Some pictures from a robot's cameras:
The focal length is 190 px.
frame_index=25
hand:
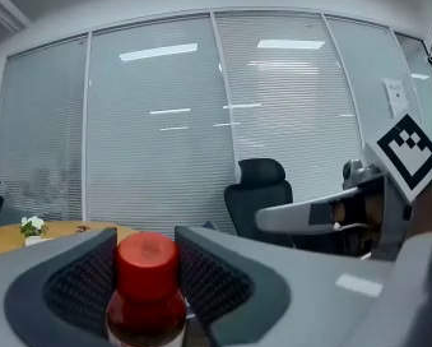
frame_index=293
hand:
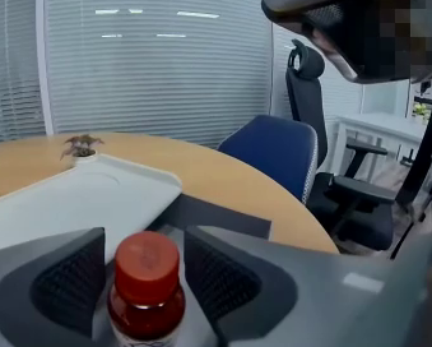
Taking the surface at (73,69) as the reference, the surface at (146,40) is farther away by 0.10 m.
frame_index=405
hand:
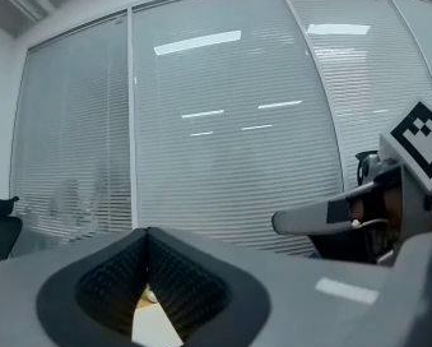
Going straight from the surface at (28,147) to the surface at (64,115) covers 0.40 m.
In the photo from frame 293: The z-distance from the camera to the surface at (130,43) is 0.60 m.
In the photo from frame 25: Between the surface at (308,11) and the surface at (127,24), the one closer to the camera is the surface at (127,24).
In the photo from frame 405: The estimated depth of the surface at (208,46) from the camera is 1.01 m.
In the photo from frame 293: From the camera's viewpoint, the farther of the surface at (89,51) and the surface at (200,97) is the surface at (200,97).
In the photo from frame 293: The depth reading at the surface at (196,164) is 0.47 m.
